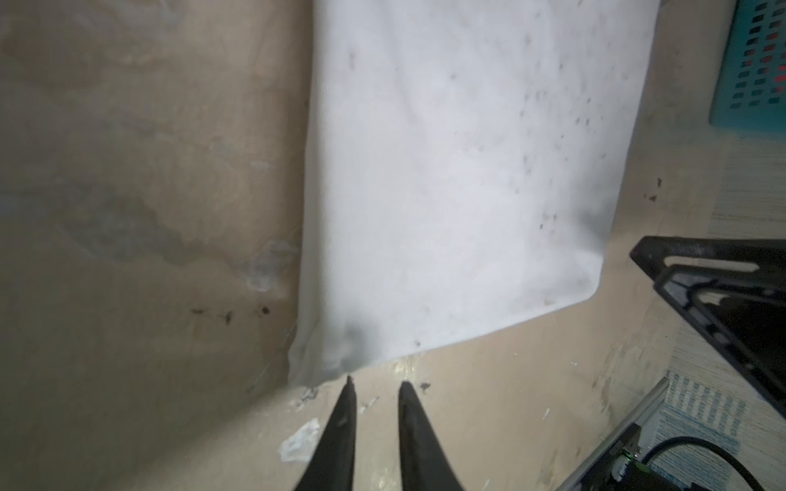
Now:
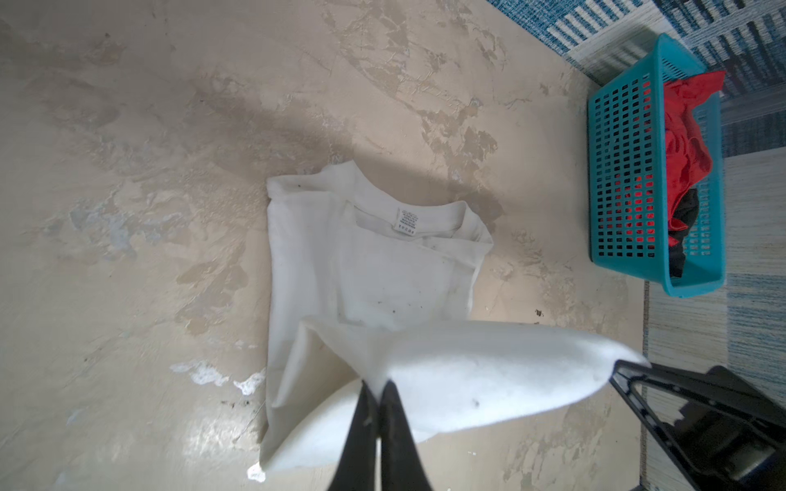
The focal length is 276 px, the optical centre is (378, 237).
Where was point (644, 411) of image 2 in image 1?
moved
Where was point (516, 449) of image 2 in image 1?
[606, 353]
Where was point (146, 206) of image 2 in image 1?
out of view
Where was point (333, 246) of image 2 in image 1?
out of view
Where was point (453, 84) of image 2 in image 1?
out of view
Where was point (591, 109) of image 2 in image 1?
out of view
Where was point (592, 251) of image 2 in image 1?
[716, 106]
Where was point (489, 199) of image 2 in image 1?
out of view
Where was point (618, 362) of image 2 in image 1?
moved
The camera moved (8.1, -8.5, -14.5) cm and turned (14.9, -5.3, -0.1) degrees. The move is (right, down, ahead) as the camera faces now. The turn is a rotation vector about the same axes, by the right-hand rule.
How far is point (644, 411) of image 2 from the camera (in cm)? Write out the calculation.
Match in image 1: it moved, so can't triangulate
Depth ≈ 19.3 cm
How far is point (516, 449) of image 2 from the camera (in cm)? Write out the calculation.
Match in image 1: (606, 353)
Lens distortion: small, but non-square pixels can throw off triangulation
Depth ≈ 37.8 cm
